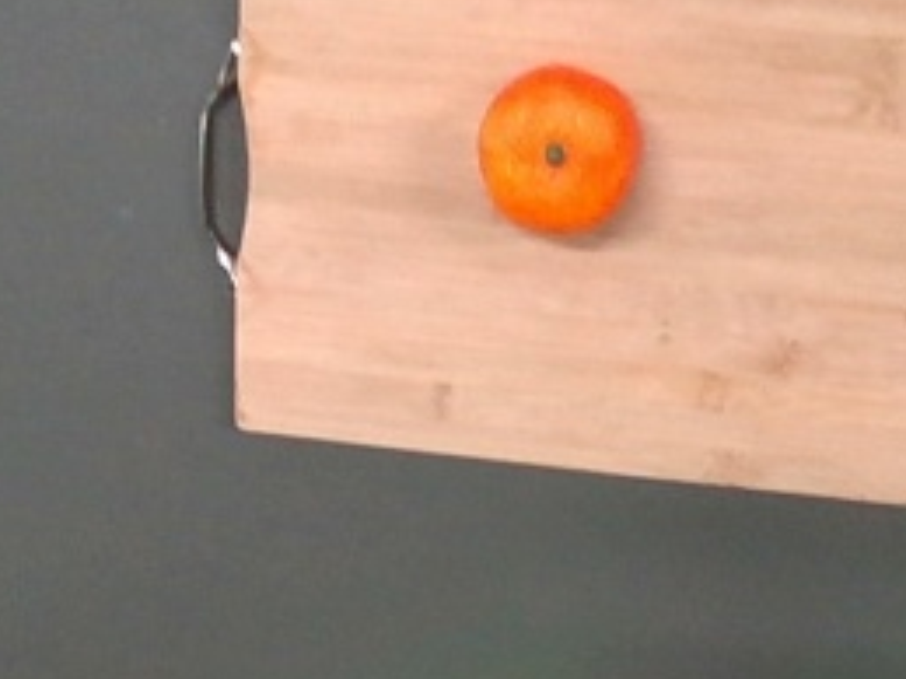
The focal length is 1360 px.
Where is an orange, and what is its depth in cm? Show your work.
Location: (561, 141)
Opposite edges: (559, 64), (559, 232)
Size in the image = 232 - 64 = 168 px
Actual size ~ 6.6 cm
Depth = focal length * actual size / size in the image = 1360 * 6.6 / 168 = 53.4 cm
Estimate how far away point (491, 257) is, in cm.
60.0
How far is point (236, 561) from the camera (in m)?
0.668
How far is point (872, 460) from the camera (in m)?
0.615
